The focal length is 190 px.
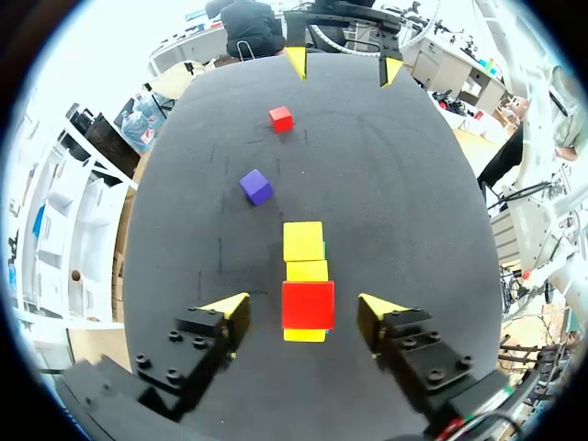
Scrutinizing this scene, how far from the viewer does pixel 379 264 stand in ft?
0.742

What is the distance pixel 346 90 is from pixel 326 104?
7.9 cm

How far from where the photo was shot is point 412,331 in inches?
2.45

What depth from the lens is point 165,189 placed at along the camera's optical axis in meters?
0.276

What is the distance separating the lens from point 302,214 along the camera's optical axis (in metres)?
0.251

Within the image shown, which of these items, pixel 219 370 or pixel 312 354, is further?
pixel 312 354

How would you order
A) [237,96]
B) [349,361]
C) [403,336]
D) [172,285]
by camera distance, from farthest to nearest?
1. [237,96]
2. [172,285]
3. [349,361]
4. [403,336]

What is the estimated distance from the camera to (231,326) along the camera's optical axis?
0.086 meters

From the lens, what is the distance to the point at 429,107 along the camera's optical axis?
33.2 cm

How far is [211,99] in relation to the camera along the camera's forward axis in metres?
0.358

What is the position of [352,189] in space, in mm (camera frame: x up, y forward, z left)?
(49, 261, -69)

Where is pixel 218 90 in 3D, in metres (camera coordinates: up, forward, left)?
(0.342, 0.371, 0.216)

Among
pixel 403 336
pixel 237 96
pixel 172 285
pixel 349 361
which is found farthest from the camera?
pixel 237 96

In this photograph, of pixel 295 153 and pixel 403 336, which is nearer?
pixel 403 336

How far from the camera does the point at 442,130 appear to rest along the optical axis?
0.306 meters

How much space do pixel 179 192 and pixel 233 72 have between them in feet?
1.345

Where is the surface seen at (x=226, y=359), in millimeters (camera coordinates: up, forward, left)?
(-66, 73, 38)

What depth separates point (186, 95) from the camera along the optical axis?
0.384 m

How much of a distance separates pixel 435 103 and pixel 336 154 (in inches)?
67.18

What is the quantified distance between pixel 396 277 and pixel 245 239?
0.656 ft

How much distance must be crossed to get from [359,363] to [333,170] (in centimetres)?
26.5

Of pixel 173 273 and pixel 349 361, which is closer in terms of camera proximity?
pixel 349 361

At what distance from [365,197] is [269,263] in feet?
0.506
